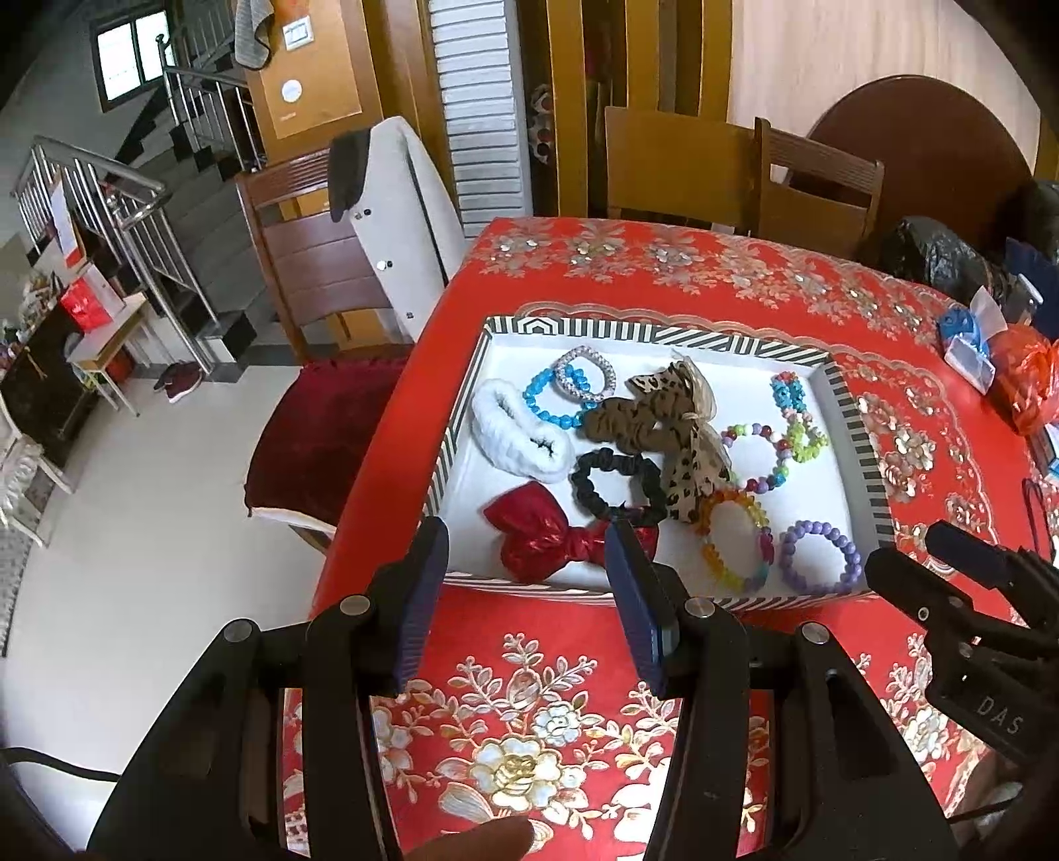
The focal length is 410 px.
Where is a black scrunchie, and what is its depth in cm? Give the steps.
Pixel: (637, 467)
Edge pixels: (570, 476), (665, 496)
Size in the image = √((665 - 570)² + (496 - 476)²) = 97 px
Physical size ≈ 6.7 cm
Depth = focal length · physical size / size in the image = 410 · 6.7 / 97 = 28.3 cm
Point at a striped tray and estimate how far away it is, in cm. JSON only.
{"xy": [840, 489], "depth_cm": 25.9}
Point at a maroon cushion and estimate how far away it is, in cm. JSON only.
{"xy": [310, 450], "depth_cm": 72.5}
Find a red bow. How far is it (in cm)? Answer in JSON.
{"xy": [542, 539], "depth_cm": 24.1}
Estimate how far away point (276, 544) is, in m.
1.067
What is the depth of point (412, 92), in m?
0.705
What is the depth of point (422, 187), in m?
0.675
